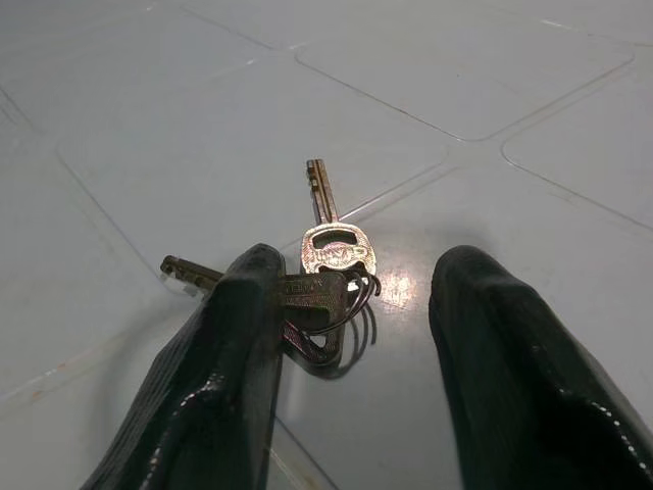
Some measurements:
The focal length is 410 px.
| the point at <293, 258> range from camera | 117 mm |
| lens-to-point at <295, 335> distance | 99 mm |
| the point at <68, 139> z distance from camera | 161 mm |
